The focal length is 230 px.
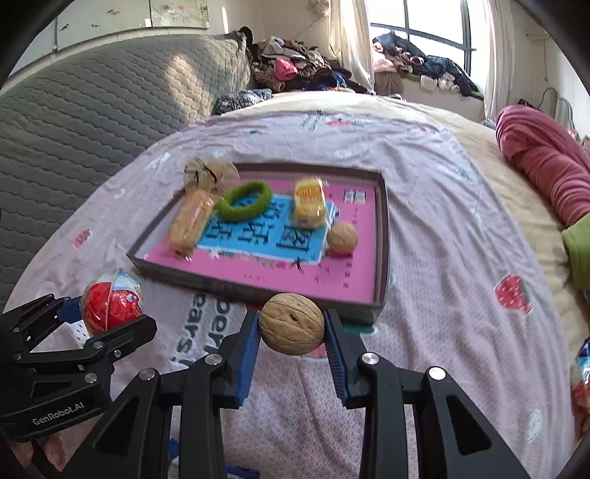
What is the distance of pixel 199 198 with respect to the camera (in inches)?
10.76

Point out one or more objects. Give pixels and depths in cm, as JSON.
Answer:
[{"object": "walnut", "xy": [291, 324], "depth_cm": 10.5}, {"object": "box", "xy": [258, 291], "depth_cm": 19.3}]

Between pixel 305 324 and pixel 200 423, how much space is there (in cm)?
6.7

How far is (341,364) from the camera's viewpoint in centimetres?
7.9

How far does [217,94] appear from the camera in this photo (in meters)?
0.95

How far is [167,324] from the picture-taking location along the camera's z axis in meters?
0.20

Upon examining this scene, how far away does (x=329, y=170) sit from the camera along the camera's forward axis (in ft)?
1.07

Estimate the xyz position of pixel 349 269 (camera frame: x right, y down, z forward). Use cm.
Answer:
(5.8, 1.2, 22.5)

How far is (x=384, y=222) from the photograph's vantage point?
241 millimetres

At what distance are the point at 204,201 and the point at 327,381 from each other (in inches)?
9.84

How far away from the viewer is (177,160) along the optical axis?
48.6 centimetres

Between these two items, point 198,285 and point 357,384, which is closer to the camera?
point 357,384

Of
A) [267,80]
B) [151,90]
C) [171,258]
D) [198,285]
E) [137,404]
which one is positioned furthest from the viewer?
[267,80]

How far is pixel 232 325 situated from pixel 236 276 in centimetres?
5.6

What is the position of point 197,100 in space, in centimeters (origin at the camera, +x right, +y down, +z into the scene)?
(-47.1, -77.6, 84.4)

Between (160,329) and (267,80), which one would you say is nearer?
(160,329)

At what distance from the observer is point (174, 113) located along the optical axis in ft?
2.46

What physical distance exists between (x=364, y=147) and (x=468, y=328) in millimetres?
393
